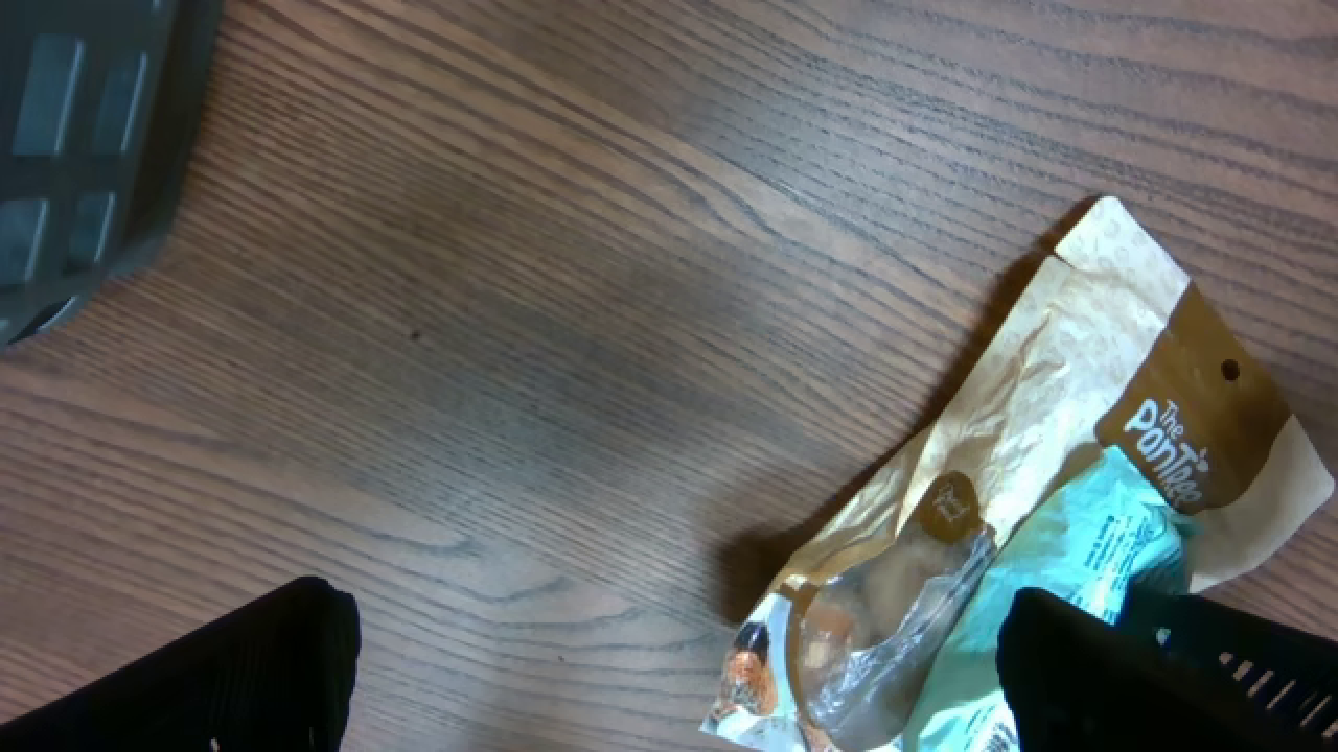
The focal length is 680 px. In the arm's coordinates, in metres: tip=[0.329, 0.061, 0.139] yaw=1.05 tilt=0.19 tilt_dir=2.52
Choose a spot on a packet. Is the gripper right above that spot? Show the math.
Packet: at (1117, 366)
Going straight down, the gripper lands at: (659, 364)
Gap right in the picture ≈ 0.150 m
Gap up in the picture ≈ 0.005 m
Picture right, in the arm's axes = (cos(yaw), sin(yaw)) = (cos(1.05), sin(1.05)) = (0.498, 0.867)
Picture up, in the arm's axes = (-sin(yaw), cos(yaw)) = (-0.867, 0.498)
Move = gap right * picture right + gap up * picture up = 0.150 * (0.498, 0.867) + 0.005 * (-0.867, 0.498) = (0.070, 0.133) m
New position = tip + move = (0.329, 0.061) + (0.070, 0.133) = (0.399, 0.194) m
Distance to move = sqrt(0.070^2 + 0.133^2) = 0.150 m
Lined up (within 0.02 m)? 0.150 >= 0.02, so no
